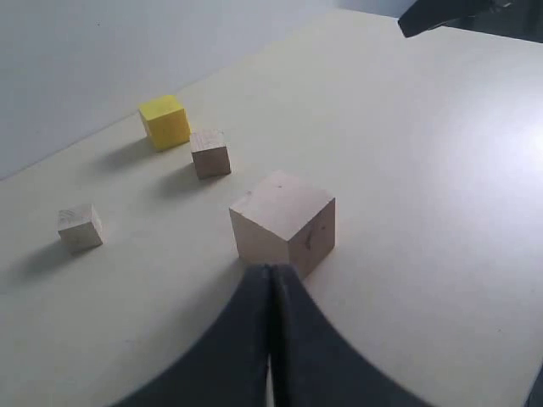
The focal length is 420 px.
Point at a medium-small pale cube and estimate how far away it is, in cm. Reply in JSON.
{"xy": [210, 152], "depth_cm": 57.8}
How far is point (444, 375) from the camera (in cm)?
36.1
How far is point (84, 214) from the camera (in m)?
0.508
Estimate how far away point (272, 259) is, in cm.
43.2
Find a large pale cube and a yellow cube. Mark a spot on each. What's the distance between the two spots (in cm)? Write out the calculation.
Large pale cube: pixel (282, 222), depth ≈ 40.9 cm
Yellow cube: pixel (165, 122), depth ≈ 64.4 cm
Gap across the image ≈ 21.9 cm
Depth gap = 64.4 - 40.9 = 23.5 cm
Distance = sqrt(gap across the image^2 + depth gap^2) = sqrt(21.9^2 + 23.5^2) = 32.1 cm
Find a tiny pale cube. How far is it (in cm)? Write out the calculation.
Location: (80, 228)
Edge pixels: (73, 207), (85, 250)
Apparent size = sqrt((85 - 73)^2 + (250 - 207)^2) = 45 px
Actual size ≈ 5.4 cm
Distance = focal length * actual size / apparent size = 420 * 5.4 / 45 = 50.4 cm
